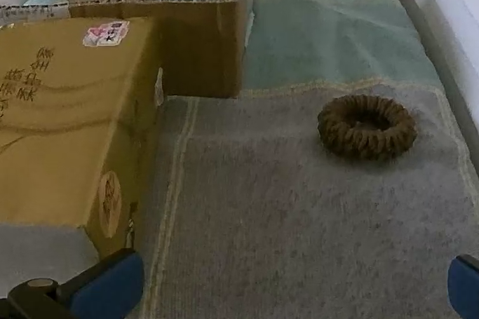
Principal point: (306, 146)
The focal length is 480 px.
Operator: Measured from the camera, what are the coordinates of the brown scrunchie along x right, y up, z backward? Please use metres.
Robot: 0.027, 0.011, -0.228
